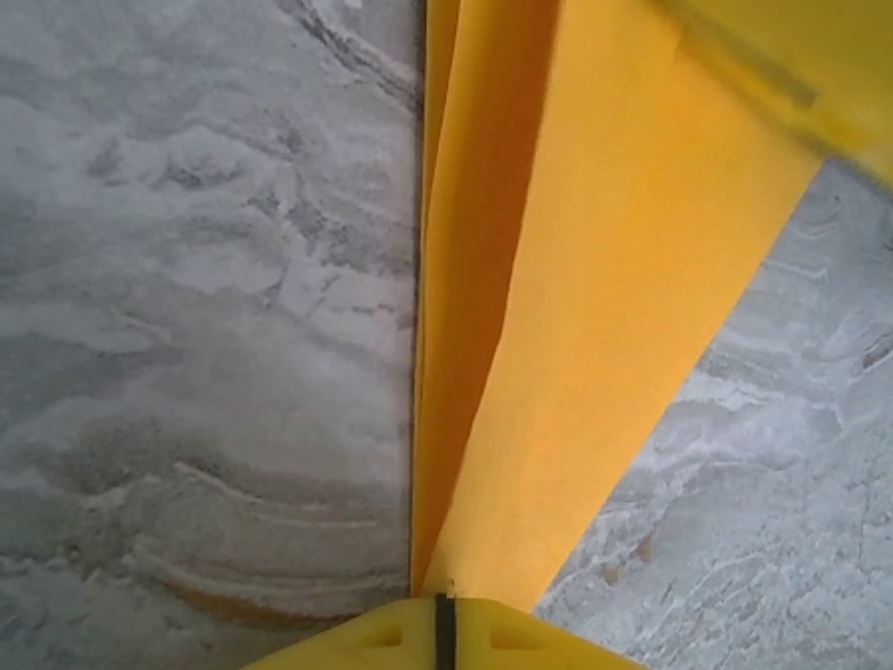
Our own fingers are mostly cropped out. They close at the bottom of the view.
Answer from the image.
[INFO] claw alignment to the creased orange sheet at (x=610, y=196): Right by 20 mm, up by 48 mm.
[INFO] forward distance from the jaw tips along the gripper's pointing direction to the creased orange sheet: 25 mm.
